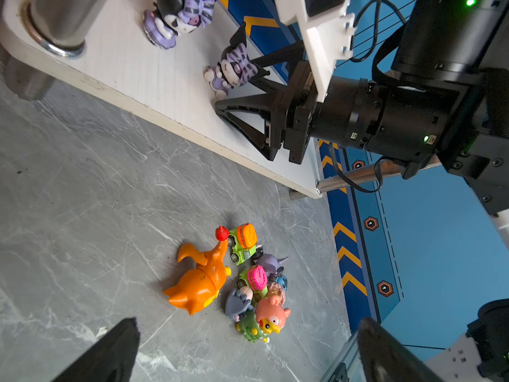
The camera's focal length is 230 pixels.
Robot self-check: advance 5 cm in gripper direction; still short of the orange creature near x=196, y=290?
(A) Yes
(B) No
(A) Yes
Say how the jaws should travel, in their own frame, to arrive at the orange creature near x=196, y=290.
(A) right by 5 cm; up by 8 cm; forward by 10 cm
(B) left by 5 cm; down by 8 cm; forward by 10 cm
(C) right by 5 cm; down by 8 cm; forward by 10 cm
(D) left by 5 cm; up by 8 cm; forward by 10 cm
(B) left by 5 cm; down by 8 cm; forward by 10 cm
